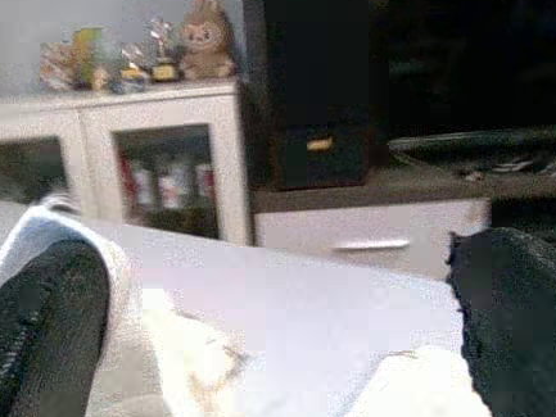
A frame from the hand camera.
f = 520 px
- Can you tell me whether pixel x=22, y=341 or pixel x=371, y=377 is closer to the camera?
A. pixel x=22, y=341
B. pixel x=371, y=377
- A. pixel x=22, y=341
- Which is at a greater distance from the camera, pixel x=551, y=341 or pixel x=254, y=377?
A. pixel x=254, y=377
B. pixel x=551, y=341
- A. pixel x=254, y=377
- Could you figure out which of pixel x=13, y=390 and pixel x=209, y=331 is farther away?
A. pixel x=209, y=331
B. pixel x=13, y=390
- A. pixel x=209, y=331
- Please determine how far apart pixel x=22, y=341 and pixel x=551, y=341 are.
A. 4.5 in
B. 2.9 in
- B. 2.9 in
